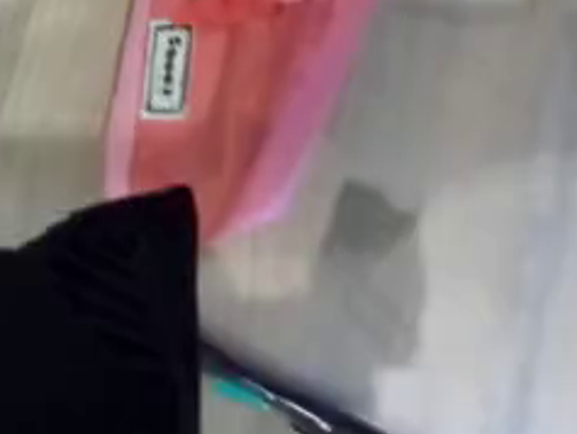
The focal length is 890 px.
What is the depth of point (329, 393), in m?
0.368
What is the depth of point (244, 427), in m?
0.360
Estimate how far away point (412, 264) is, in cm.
37.9
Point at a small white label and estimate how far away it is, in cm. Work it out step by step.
Location: (166, 37)
Edge pixels: (163, 117), (172, 25)
Apparent size = sqrt((172 - 163)^2 + (117 - 25)^2) = 92 px
Actual size: about 3.4 cm
Depth = focal length * actual size / apparent size = 890 * 3.4 / 92 = 32.9 cm
